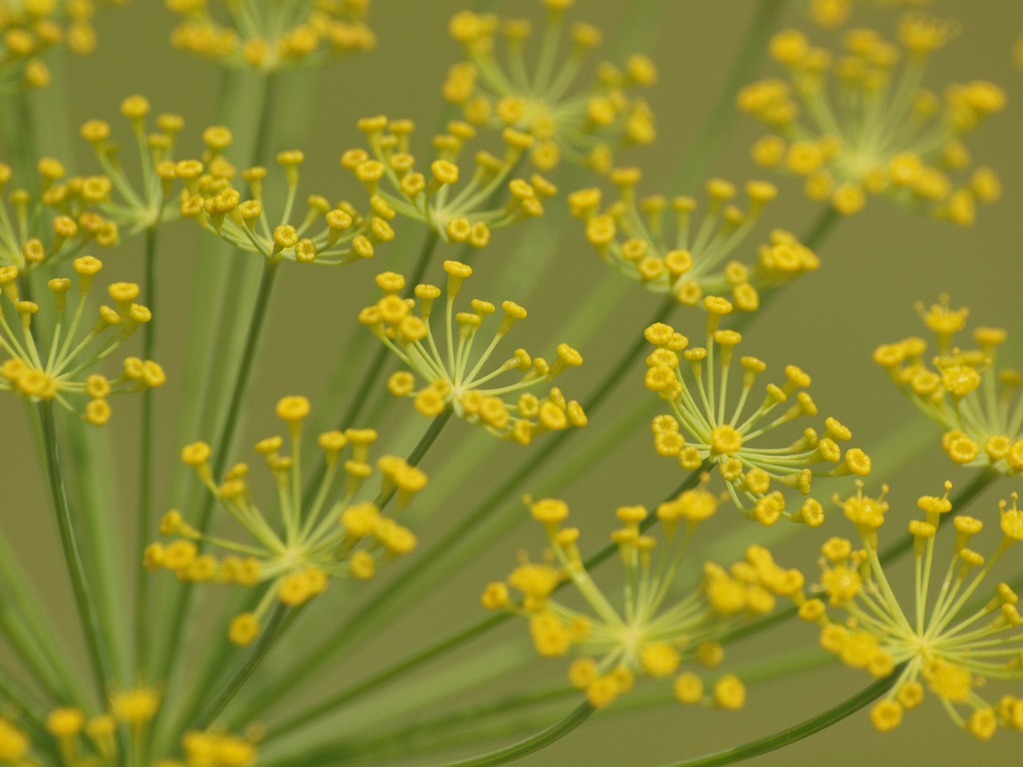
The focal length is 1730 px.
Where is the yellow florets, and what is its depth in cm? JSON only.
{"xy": [644, 604], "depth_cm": 11.4}
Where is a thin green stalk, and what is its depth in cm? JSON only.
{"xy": [146, 450], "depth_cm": 13.7}
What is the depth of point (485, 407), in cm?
12.0
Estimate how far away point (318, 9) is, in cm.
15.6
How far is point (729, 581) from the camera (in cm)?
11.2
